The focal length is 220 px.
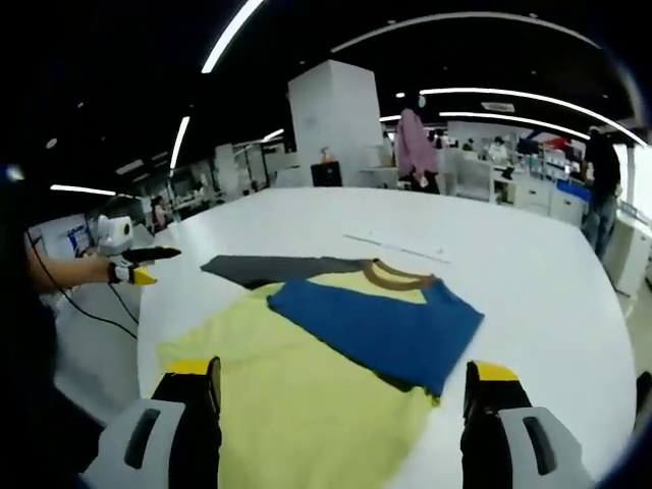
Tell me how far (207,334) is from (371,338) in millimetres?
256

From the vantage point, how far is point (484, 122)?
160.70 inches

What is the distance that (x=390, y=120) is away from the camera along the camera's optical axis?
4.543 meters

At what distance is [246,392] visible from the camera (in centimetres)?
20.2

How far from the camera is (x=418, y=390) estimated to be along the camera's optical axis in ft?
0.584

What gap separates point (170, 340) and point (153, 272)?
48.2 centimetres

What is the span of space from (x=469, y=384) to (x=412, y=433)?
114mm

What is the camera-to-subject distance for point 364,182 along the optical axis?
298.7 centimetres

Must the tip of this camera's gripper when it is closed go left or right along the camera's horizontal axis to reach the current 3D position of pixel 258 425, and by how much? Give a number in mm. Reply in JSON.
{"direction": "left", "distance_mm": 93}

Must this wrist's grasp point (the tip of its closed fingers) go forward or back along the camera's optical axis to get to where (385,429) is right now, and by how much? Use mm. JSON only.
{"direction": "forward", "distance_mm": 24}

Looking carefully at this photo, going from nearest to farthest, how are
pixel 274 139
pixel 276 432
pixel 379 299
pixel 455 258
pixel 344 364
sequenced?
pixel 276 432 → pixel 344 364 → pixel 379 299 → pixel 455 258 → pixel 274 139

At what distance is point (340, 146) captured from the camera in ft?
8.965

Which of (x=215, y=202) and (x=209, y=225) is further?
(x=215, y=202)

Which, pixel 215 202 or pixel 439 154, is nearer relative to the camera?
pixel 439 154

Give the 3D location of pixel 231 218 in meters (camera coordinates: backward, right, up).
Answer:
(-1.044, -0.568, 0.236)

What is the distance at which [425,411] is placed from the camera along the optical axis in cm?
15.7

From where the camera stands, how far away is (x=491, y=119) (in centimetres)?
391.9

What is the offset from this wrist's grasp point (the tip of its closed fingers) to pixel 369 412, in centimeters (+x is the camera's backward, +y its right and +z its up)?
(-4.6, 1.9, -9.1)

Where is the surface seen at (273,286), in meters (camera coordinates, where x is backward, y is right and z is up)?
(-0.385, -0.118, -0.045)

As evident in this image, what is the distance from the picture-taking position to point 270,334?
11.21 inches

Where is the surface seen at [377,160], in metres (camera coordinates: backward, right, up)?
(-2.511, 0.504, 1.302)

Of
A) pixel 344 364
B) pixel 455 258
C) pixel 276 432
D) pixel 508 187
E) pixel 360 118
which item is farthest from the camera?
pixel 360 118

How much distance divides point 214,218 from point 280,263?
94.8cm

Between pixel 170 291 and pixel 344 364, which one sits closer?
pixel 344 364

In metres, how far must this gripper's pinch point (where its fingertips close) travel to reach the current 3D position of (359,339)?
0.136

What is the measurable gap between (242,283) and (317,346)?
0.249m

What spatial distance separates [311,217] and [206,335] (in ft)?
1.919
